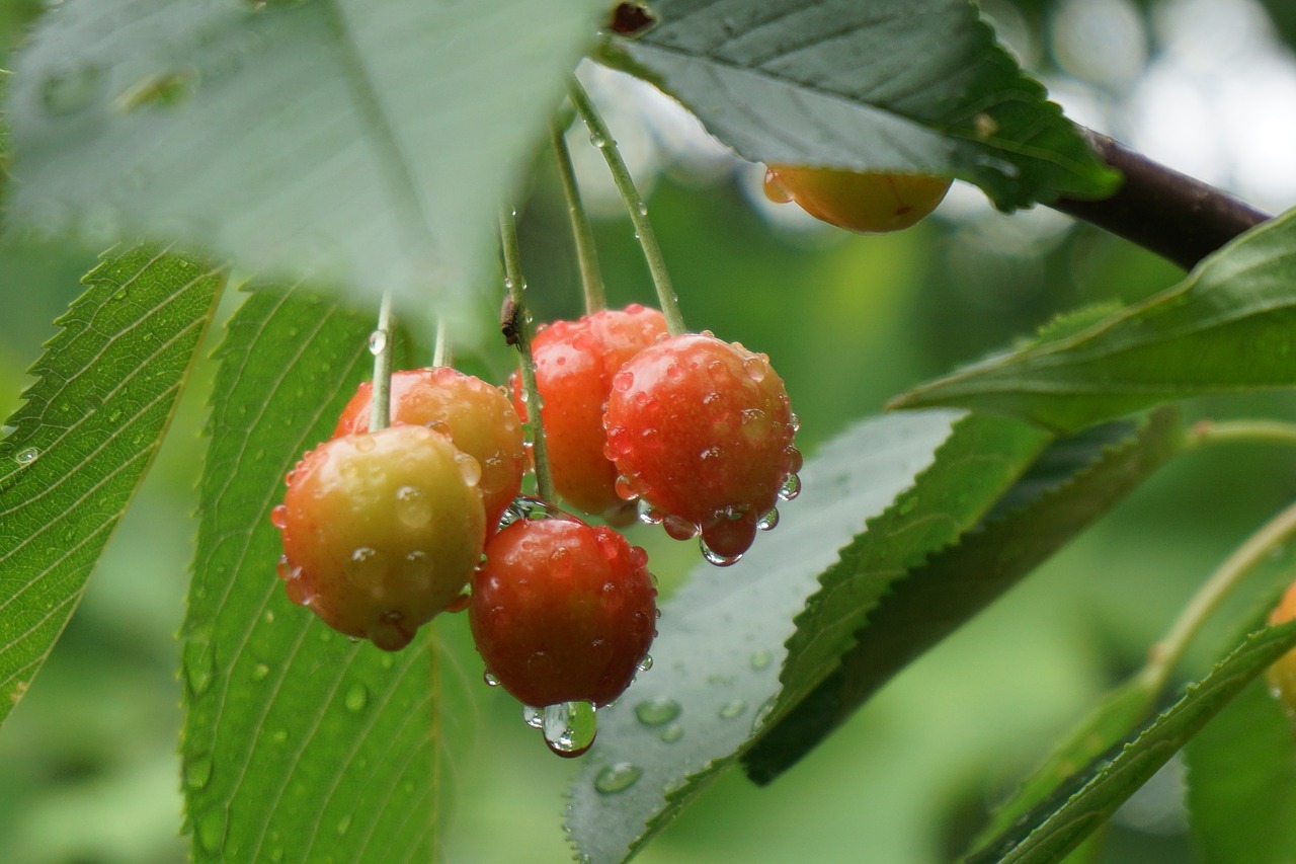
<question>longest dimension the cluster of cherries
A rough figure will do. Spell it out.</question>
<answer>two inches</answer>
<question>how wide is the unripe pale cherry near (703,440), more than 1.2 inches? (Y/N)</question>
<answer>N</answer>
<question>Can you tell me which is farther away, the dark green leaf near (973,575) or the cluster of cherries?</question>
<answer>the dark green leaf</answer>
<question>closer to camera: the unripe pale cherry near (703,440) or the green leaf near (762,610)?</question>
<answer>the unripe pale cherry</answer>
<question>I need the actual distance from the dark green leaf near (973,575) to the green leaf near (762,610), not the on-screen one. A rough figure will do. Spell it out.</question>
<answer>one inch</answer>
